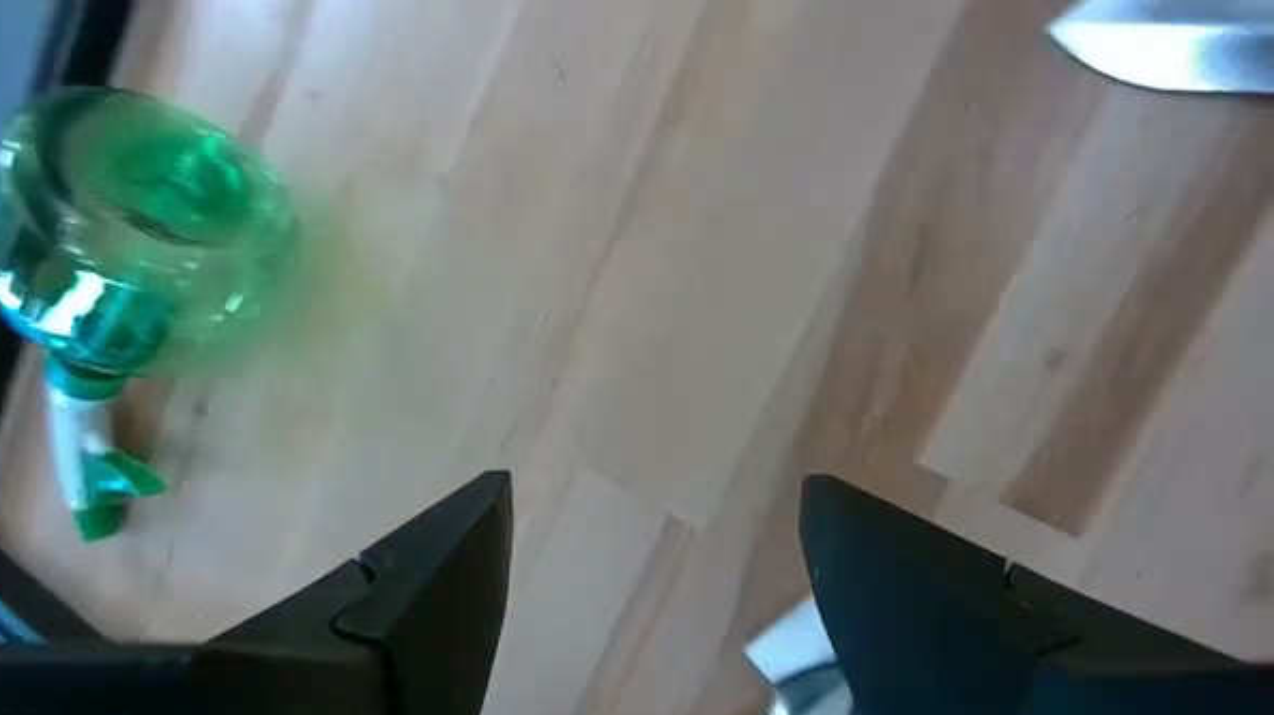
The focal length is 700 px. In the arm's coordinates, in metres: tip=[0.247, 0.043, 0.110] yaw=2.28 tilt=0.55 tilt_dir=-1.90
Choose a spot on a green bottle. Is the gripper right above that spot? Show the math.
Green bottle: at (136, 228)
Spot straight below the gripper: (732, 494)
Offset right in the image ≈ -0.166 m
Offset up in the image ≈ 0.079 m
Image right, in the arm's axes = (cos(yaw), sin(yaw)) = (cos(2.28), sin(2.28)) = (-0.651, 0.759)
Image up, in the arm's axes = (-sin(yaw), cos(yaw)) = (-0.759, -0.651)
Move = offset right × image right + offset up × image up = -0.166 × (-0.651, 0.759) + 0.079 × (-0.759, -0.651) = (0.048, -0.177) m
New position = tip + move = (0.247, 0.043) + (0.048, -0.177) = (0.295, -0.134) m
Distance to move = √(0.048² + (-0.177)²) = 0.183 m
Lined up (within 0.02 m)? 0.183 ≥ 0.02, so no
